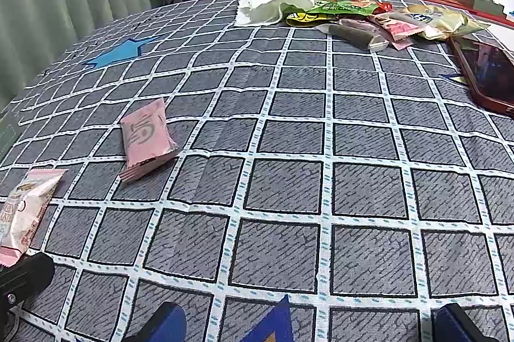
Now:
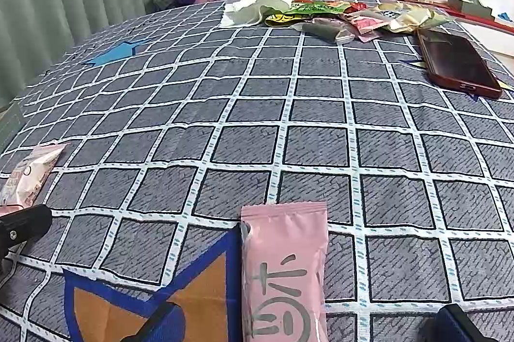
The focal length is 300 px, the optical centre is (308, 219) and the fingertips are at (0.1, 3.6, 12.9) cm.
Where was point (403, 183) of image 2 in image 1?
[465, 241]
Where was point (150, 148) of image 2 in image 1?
[165, 182]
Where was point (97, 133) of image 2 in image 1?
[100, 154]
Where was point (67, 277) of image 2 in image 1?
out of view
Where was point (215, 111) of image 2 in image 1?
[241, 136]
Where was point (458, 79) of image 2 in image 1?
[504, 101]
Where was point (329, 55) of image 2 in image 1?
[365, 66]
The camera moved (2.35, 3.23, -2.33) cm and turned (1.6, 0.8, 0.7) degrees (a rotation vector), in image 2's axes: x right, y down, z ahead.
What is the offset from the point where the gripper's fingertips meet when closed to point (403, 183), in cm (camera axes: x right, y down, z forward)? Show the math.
Same point in image 1: (465, 241)
Lens distortion: large, but it mostly cancels out here
With the camera's turn undone = (465, 241) rotated by (-1.6, -0.8, -0.7) degrees = (460, 247)
Parallax in y = 247 − 183 = 64 px
Pixels from centre = 247 − 219 = 28 px
Depth = (focal length × move down − pixels from centre × move ahead) ÷ parallax = (300 × 3.23 − 28 × (-2.33)) ÷ 64 = (969 − (-65.24)) ÷ 64 = 1034.24 ÷ 64 = 16.2 cm
Right of the camera ≈ 5.3 cm
Down from the camera ≈ -2.0 cm
Offset = (right, down, depth) − fingertips = (5.3, -2.0, 16.2) − (0.1, 3.6, 12.9) = (5.2, -5.6, 3.3) cm
If I closed now, would that point be between the fingertips? no
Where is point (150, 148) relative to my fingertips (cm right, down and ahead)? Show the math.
Same point in image 1: (165, 182)
Lens distortion: too large to triangulate
Depth by eye ≈ 17.5 cm
Right of the camera ≈ -10.5 cm
Down from the camera ≈ -4.7 cm
Offset = (right, down, depth) − fingertips = (-10.5, -4.7, 17.5) − (0.1, 3.6, 12.9) = (-10.6, -8.3, 4.6) cm
If I closed now, would that point be between the fingertips? no
